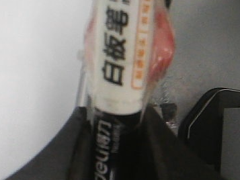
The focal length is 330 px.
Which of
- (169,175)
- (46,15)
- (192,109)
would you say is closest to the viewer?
(169,175)

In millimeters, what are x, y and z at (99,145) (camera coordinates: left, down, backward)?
(6, 17, -104)

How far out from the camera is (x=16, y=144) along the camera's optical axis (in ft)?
0.91

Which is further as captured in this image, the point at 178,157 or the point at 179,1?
the point at 179,1

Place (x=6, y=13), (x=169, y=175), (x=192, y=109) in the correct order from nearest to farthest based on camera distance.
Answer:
(x=169, y=175), (x=6, y=13), (x=192, y=109)

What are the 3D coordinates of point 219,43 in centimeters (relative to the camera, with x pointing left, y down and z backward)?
(-30.1, -14.2, -100.2)

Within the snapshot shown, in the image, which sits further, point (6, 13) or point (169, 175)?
point (6, 13)

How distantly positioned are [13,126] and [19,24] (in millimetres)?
84

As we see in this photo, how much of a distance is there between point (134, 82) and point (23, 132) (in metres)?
0.21

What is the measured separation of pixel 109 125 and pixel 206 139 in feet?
2.67

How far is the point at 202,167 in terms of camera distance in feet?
0.26

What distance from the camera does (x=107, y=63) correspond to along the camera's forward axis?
0.09 metres

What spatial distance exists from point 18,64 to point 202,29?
0.82m

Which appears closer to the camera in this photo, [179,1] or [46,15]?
[46,15]

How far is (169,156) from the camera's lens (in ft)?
0.27

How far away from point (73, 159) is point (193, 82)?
3.031 feet

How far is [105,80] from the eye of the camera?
3.69 inches

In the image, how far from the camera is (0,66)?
26.1 cm

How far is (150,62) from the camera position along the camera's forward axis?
0.09 meters

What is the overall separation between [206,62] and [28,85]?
0.79m

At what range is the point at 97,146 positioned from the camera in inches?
4.10

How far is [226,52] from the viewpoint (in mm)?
1000

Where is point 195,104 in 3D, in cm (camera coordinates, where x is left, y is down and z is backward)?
(-21.7, 4.2, -95.9)
